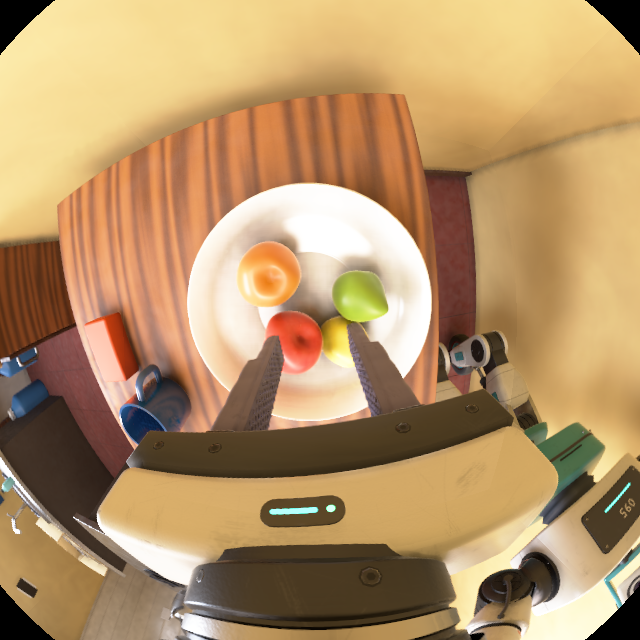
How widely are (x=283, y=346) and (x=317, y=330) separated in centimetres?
4.3

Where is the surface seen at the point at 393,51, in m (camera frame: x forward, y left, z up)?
(0.206, -0.110, 0.402)

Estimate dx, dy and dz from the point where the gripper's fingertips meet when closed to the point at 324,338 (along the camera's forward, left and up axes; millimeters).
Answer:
(74, -9, -2)

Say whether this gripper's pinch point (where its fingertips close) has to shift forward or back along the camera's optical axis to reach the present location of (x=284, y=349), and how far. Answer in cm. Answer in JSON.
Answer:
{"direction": "forward", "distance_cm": 3.0}

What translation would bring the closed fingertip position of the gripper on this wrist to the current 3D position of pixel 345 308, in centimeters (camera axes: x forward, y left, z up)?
(4.7, -3.0, 3.1)

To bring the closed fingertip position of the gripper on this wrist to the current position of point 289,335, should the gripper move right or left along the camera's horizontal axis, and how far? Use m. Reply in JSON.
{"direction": "left", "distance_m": 0.025}

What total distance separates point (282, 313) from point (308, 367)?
6.1cm

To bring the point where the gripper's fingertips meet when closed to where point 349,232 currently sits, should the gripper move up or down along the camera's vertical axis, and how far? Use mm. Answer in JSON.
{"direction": "up", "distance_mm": 116}

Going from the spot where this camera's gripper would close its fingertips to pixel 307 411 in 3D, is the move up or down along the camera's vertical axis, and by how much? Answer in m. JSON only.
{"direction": "down", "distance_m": 0.092}

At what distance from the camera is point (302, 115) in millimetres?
236

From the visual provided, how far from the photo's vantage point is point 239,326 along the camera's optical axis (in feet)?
0.96

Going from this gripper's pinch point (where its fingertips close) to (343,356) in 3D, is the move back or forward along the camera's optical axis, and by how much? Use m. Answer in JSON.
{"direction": "forward", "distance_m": 0.064}

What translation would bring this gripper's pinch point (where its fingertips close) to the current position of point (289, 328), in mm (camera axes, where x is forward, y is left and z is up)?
(36, 26, 11)

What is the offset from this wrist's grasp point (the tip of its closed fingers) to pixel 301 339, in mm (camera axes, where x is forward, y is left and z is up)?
(51, 15, -1)

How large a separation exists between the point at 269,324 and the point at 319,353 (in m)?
0.06

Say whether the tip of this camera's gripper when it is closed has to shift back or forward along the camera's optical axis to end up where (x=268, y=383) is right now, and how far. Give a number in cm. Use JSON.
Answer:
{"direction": "back", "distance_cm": 6.4}

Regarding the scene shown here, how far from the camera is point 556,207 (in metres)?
0.49

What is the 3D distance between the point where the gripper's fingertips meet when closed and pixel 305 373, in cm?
11.8

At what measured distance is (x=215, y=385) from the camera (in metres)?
0.34

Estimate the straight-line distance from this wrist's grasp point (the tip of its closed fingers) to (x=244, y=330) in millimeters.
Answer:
126
